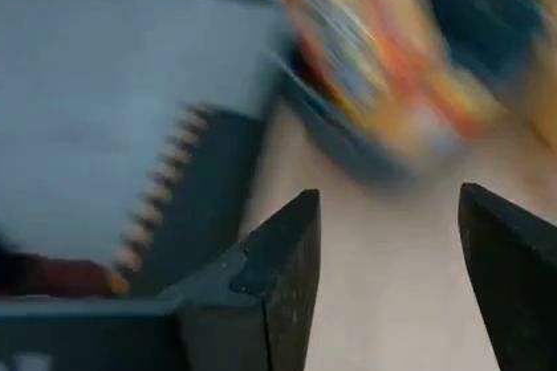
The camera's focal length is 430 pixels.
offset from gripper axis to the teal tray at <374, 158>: right by 0.011 metres and down by 0.070 metres
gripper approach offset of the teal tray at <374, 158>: 0.203 metres
